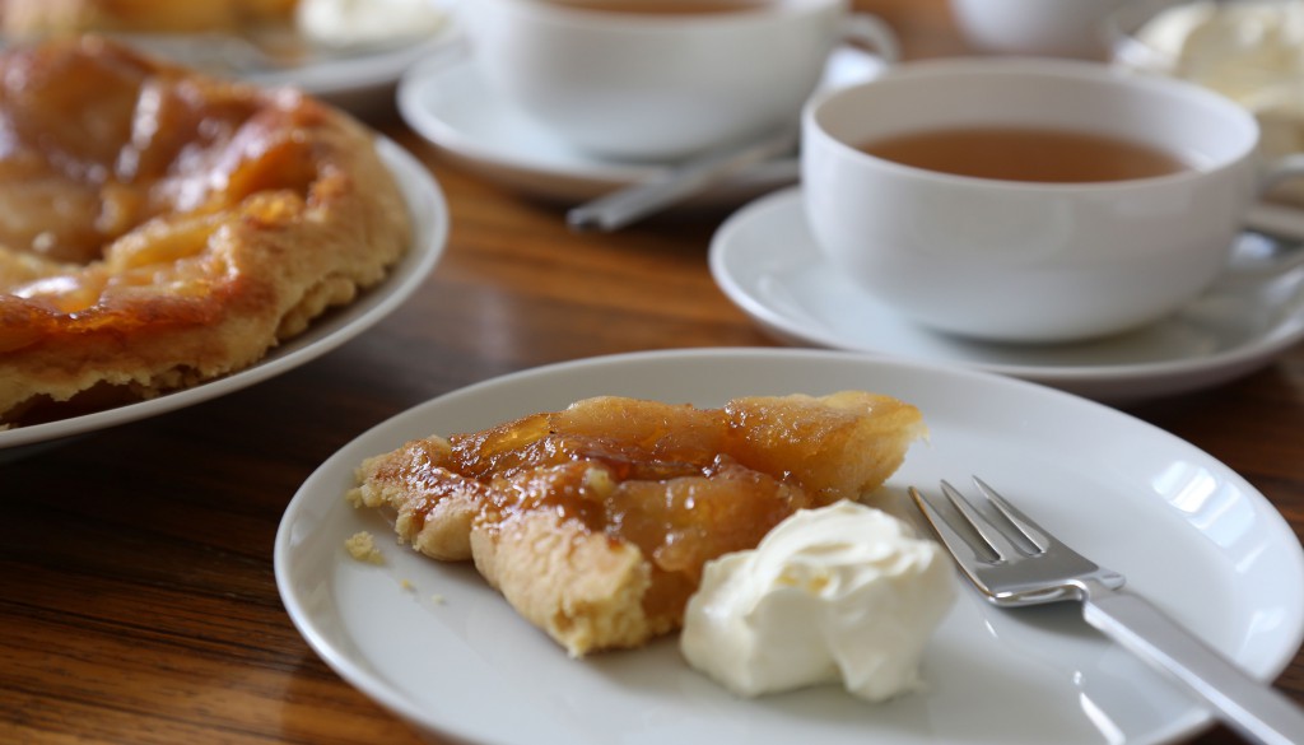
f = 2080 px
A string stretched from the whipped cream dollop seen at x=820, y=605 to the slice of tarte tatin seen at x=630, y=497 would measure 4.5 centimetres.
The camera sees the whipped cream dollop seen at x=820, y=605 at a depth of 35.9 centimetres.
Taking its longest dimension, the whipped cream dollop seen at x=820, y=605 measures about 4.9 centimetres.
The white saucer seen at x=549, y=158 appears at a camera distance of 63.9 centimetres.
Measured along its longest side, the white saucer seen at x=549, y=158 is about 14.8 centimetres.
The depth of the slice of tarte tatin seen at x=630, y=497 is 38.5 centimetres.
